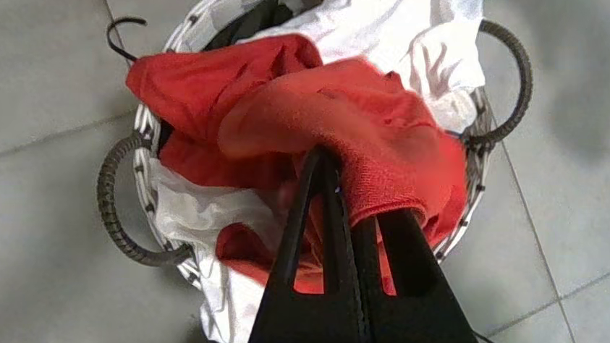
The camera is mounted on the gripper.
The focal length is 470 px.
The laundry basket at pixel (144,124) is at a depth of seventeen inches.
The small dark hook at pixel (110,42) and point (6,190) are eleven inches apart.
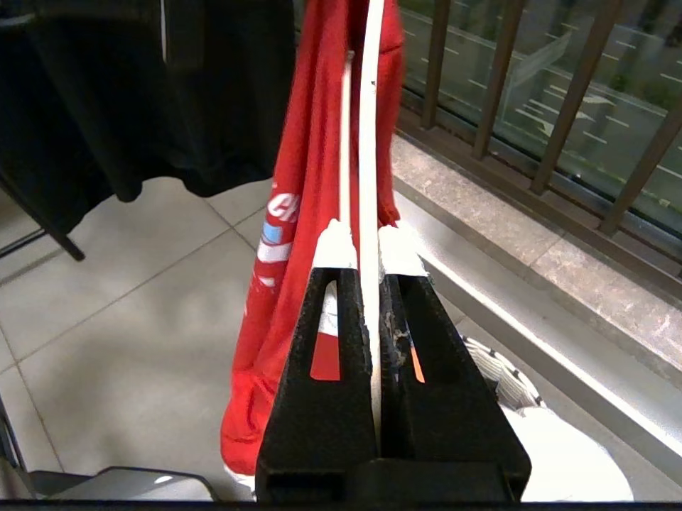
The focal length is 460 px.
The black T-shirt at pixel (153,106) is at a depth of twenty-one inches.
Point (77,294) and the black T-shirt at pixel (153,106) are thirty-two inches apart.
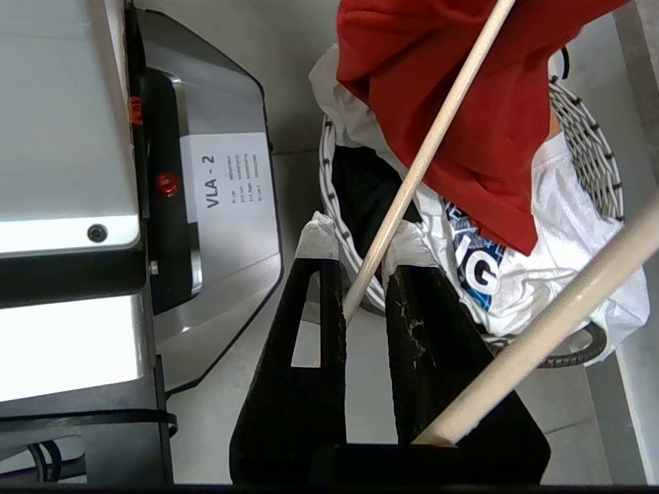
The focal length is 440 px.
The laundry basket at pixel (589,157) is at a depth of twenty-two inches.
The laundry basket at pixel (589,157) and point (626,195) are eleven inches apart.
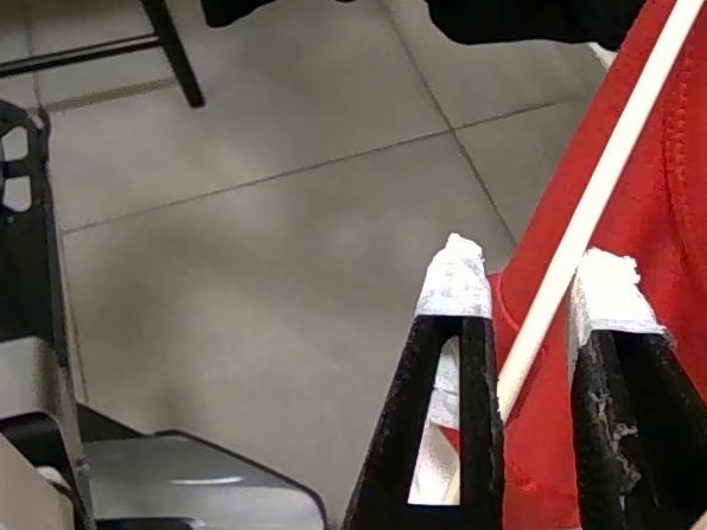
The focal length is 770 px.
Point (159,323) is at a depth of forty-two inches.
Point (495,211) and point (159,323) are twenty inches apart.
